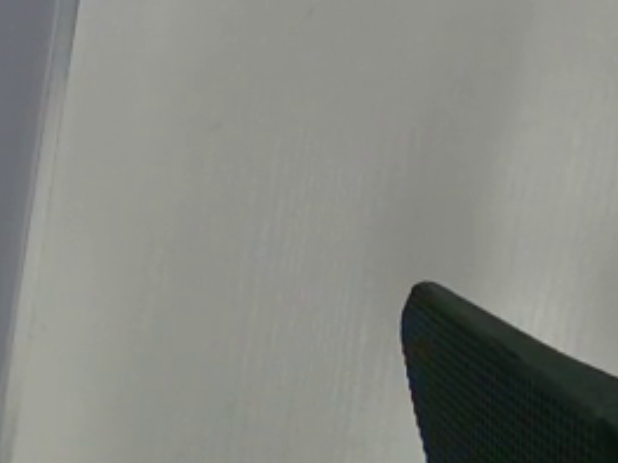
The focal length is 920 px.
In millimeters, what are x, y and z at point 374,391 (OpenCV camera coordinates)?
(20, 52, 315)

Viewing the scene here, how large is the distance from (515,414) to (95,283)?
10.58 inches

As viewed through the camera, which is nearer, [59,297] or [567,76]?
[567,76]

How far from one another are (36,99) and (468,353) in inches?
12.57

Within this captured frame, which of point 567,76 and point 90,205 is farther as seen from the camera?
point 90,205

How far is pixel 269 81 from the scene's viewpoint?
0.326 m

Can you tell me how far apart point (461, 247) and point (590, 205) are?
4.0 centimetres

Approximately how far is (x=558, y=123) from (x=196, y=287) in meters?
0.137

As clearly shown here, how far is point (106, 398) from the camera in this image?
1.172 ft

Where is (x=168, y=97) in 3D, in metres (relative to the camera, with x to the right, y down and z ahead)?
(-0.054, -0.051, 0.342)

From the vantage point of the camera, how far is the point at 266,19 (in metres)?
0.325

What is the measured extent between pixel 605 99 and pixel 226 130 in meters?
0.126

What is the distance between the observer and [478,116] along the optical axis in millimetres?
299

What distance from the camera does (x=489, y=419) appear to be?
0.119 meters

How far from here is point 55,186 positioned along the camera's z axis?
364mm

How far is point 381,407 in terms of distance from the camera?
0.315m

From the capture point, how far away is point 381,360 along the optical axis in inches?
12.38

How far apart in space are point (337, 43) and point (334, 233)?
0.065m

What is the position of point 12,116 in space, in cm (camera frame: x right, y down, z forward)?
(-13.5, -5.2, 40.0)

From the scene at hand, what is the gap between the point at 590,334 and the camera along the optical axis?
11.40 inches
